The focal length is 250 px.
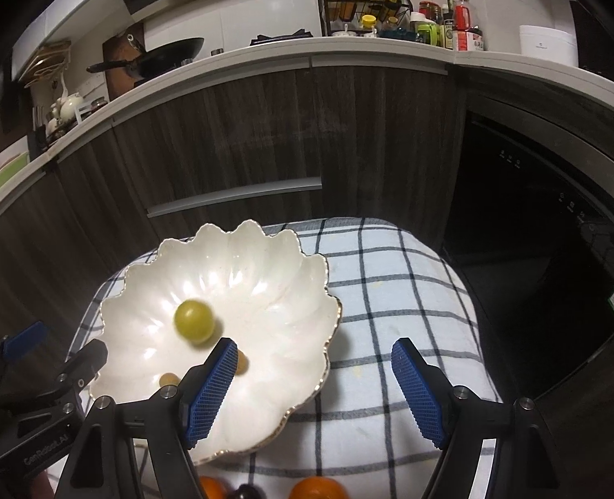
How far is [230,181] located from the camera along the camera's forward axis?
0.667 metres

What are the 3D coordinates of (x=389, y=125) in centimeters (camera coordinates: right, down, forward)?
(20.7, -32.2, 56.9)

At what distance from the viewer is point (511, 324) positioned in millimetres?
420

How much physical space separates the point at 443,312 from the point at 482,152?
0.460m

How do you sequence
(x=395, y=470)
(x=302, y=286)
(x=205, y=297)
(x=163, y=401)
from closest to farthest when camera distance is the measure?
(x=163, y=401) < (x=395, y=470) < (x=302, y=286) < (x=205, y=297)

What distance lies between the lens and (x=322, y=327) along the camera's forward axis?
0.207 meters

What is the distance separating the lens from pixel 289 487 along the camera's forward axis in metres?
0.134

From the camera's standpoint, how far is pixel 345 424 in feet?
0.574

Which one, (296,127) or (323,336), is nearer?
(323,336)

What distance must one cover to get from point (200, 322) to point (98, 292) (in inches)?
10.97

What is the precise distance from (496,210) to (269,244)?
51.3 cm

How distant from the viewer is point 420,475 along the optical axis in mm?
122

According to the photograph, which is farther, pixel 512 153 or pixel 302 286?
pixel 512 153

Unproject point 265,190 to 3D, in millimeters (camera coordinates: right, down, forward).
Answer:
(-115, -165, 683)

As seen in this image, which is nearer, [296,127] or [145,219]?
[296,127]

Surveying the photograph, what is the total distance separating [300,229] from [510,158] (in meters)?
0.455

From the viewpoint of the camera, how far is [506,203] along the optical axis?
1.367ft

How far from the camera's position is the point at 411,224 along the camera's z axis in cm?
76.7

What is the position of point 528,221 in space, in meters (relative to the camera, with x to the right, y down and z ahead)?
(0.430, -0.067, 0.349)

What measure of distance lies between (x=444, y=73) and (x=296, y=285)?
641 millimetres

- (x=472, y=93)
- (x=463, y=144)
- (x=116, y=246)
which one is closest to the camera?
(x=472, y=93)

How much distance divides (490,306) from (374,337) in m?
0.487

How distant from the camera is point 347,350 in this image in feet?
0.763
